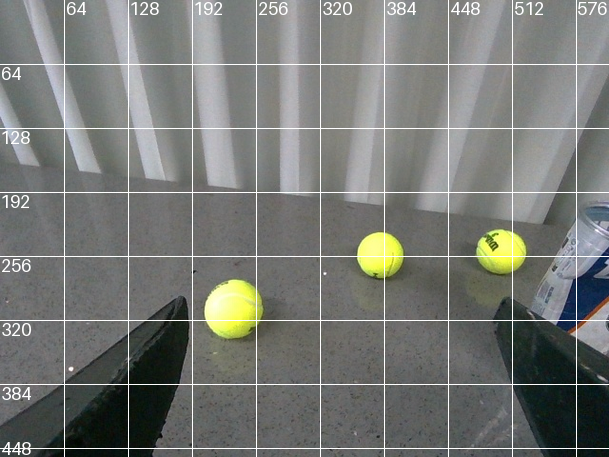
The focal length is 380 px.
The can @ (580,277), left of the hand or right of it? Right
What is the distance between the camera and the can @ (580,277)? 33.3 cm
